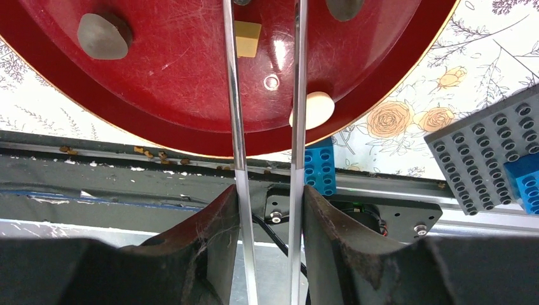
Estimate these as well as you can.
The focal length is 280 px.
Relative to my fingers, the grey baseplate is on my right.
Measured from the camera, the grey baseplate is 23.8 centimetres away.
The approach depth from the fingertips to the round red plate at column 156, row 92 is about 10.9 centimetres.
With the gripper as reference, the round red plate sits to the left.
